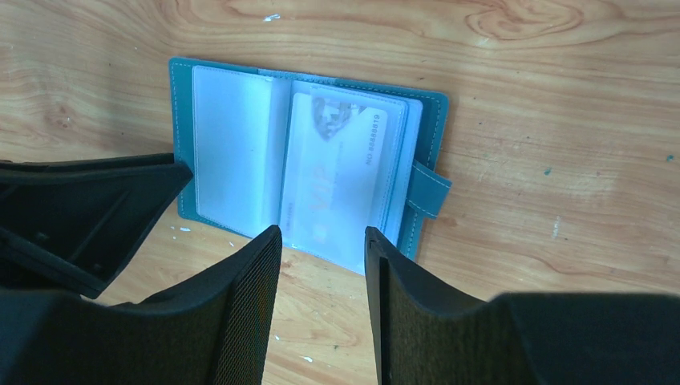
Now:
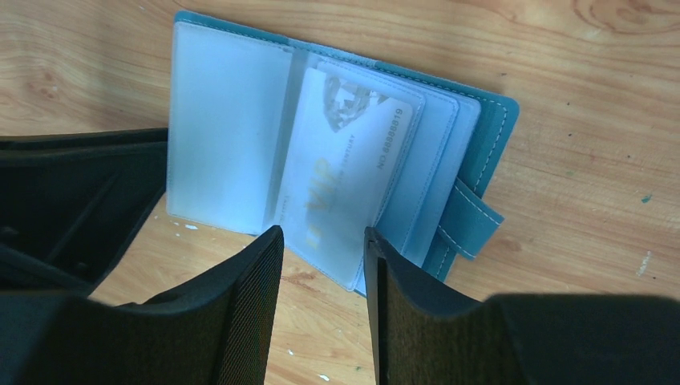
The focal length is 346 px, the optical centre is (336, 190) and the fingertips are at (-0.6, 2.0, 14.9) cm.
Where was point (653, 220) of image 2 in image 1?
[556, 189]
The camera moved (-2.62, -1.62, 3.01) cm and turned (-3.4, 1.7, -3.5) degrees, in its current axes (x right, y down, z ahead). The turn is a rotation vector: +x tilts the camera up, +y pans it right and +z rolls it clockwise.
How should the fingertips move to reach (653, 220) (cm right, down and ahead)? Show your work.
Match in image 1: (556, 189)
Lens distortion: small
Corrected for the turn = (556, 189) rotated by (3.4, -1.7, 3.5) degrees = (542, 182)
Shift in x = 542 − 653 = -111 px
Pixels from centre = 542 − 336 = 206 px
Depth = (focal length × move right − pixels from centre × move ahead) / shift = (346 × (-2.62) − 206 × 3.01) / (-111) = (-906.52 − 620.06) / (-111) = -1526.58 / (-111) = 13.8 cm
Right of the camera ≈ 12.8 cm
Down from the camera ≈ 1.2 cm
Offset = (right, down, depth) − fingertips = (12.8, 1.2, 13.8) − (-0.6, 2.0, 14.9) = (13.4, -0.8, -1.1) cm
Between the fingers? no
